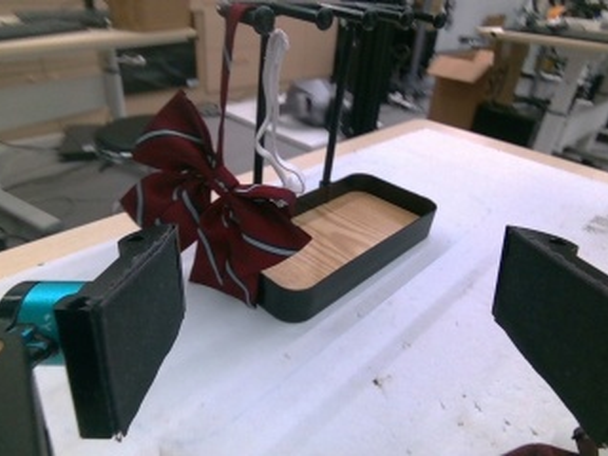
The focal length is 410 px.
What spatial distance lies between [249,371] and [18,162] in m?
2.158

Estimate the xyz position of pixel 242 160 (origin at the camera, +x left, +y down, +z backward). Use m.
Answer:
(0.307, -0.335, -2.046)

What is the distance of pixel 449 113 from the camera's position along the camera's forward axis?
2.198 metres

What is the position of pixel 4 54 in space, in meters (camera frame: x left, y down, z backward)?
(0.768, -0.447, -1.039)

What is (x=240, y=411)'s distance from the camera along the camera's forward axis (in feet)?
0.741

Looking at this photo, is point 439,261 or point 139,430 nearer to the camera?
point 139,430

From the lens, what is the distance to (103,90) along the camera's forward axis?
1.787 m

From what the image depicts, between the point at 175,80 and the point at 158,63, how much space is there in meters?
0.159

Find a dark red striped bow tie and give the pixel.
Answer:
(211, 217)

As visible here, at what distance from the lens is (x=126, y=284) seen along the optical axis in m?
0.072

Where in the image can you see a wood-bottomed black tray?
[348, 263]

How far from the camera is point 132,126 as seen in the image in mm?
1241

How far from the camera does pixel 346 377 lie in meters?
0.251

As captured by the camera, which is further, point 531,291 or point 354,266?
point 354,266

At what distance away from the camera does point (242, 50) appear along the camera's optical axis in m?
2.834

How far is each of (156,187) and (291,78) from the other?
311.5 cm

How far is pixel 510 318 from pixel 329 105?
2493mm

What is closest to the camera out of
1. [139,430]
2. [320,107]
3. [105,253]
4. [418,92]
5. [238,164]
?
[139,430]

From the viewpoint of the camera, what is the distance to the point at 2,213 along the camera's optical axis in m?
1.508
